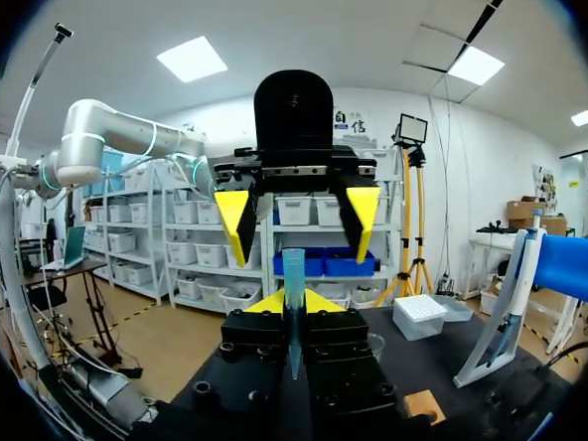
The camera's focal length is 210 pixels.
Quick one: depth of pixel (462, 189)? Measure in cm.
200 centimeters.
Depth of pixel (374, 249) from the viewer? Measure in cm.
214 centimeters.
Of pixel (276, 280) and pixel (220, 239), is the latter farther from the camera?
Yes.
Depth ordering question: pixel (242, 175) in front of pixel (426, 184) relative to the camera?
Yes.
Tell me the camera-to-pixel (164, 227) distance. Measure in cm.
193 centimeters.
